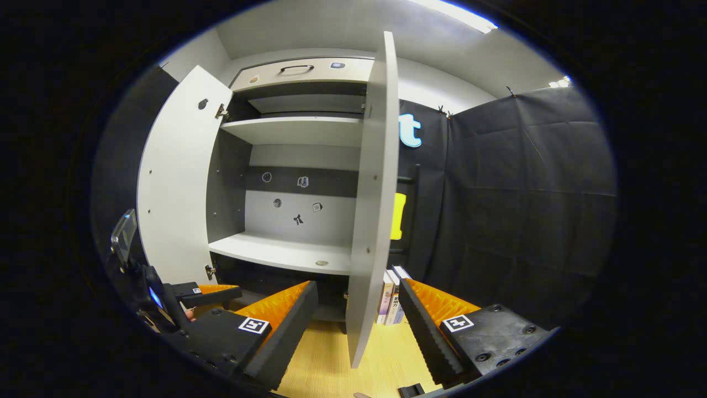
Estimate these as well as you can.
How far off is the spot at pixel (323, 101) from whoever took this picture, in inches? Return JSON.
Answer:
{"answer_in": 21.8}
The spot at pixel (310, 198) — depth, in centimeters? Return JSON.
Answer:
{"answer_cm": 64.7}
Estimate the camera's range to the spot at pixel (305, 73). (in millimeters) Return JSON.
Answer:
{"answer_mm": 383}
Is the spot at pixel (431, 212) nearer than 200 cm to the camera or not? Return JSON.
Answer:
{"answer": true}
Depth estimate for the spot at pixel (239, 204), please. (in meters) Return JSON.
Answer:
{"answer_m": 0.596}
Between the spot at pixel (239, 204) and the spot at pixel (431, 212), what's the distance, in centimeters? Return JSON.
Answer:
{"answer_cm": 102.5}
